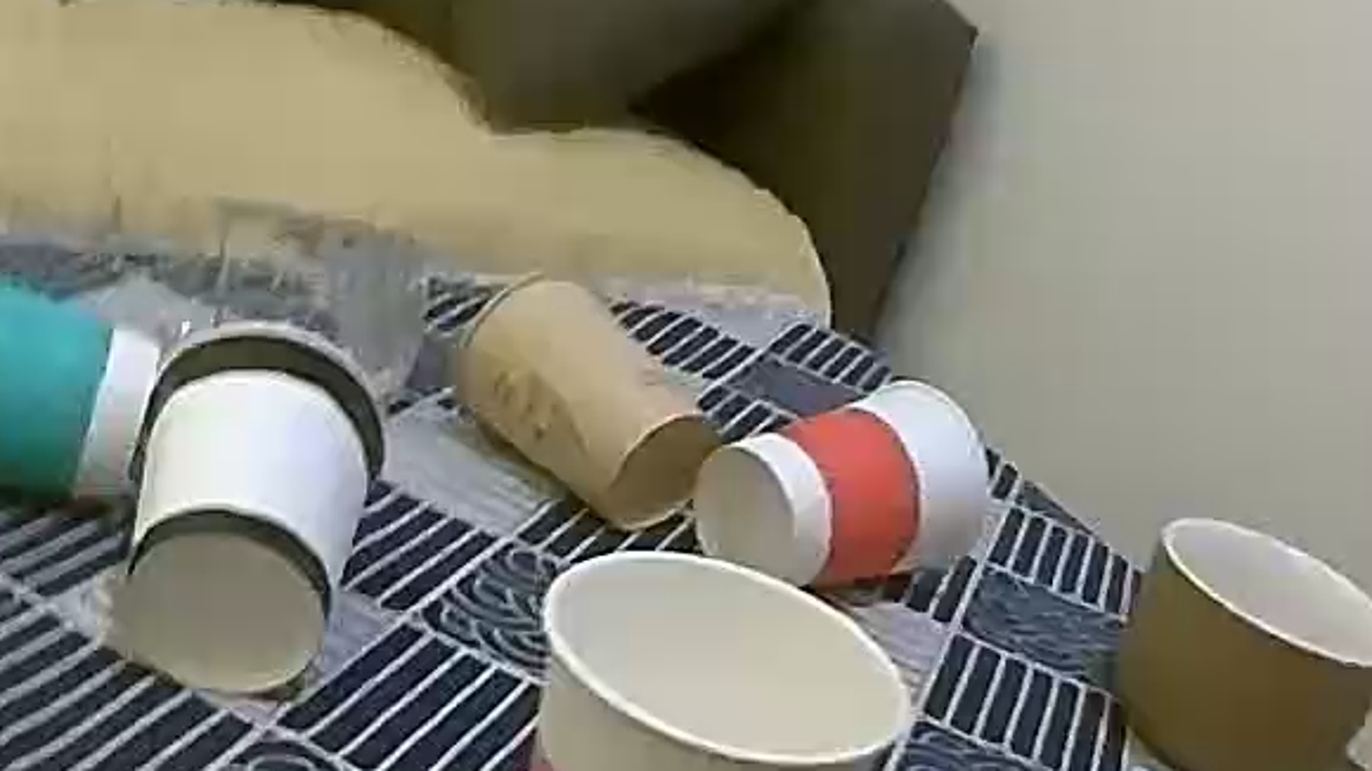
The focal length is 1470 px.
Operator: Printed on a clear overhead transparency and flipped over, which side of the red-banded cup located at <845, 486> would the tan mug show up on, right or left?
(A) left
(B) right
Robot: A
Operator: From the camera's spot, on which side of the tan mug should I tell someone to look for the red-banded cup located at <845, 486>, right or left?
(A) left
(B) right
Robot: A
